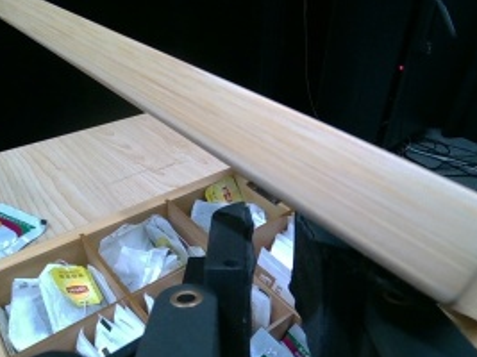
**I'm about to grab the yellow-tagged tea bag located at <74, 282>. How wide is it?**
0.8 inches

